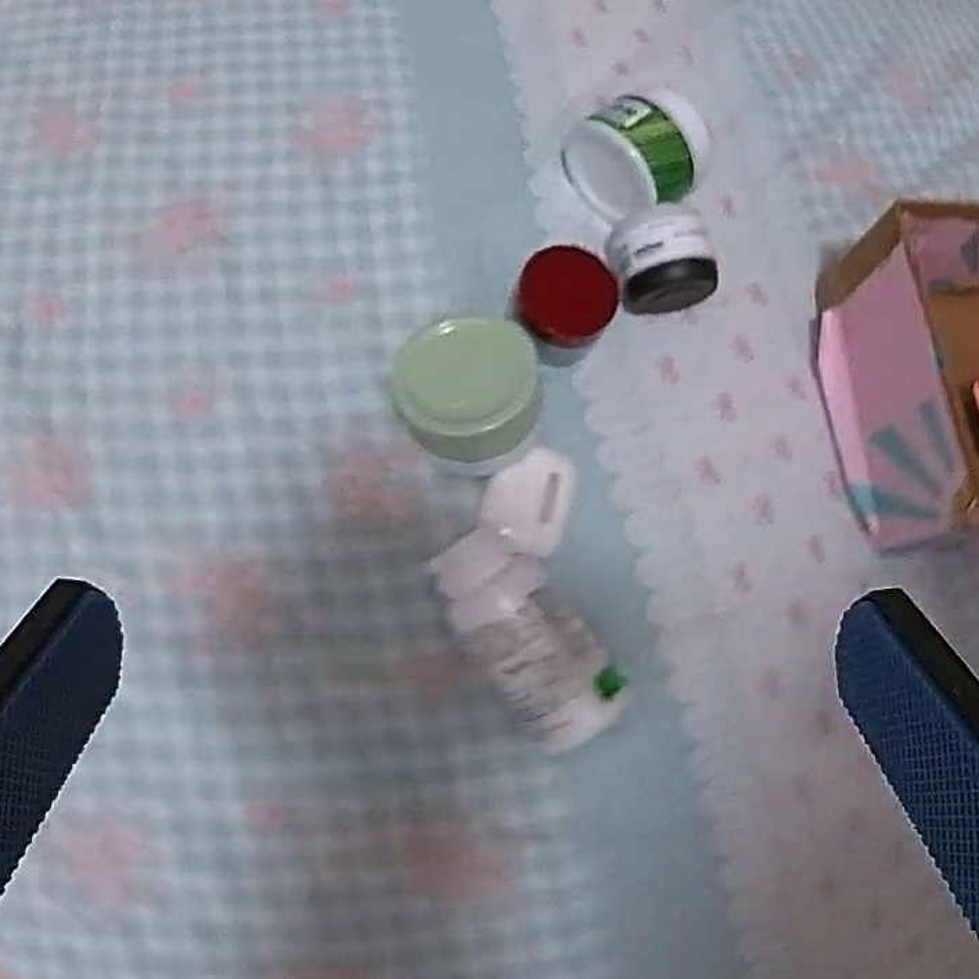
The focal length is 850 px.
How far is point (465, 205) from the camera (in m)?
0.469
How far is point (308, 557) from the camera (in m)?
0.376
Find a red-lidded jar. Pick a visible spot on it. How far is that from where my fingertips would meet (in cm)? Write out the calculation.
Where the fingertips would meet: pixel (479, 584), depth ≈ 13.1 cm
Red-lidded jar: pixel (569, 292), depth ≈ 42.4 cm
Forward = object depth - fingertip depth = 42.4 - 13.1 = 29.3 cm
Right of the fingertips ≈ 4.5 cm
Down from the fingertips ≈ -7.0 cm
Total distance = sqrt(forward^2 + right^2 + down^2) = sqrt(29.3^2 + 4.5^2 + (-7.0)^2) = 30.5 cm
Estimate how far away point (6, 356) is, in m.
0.384
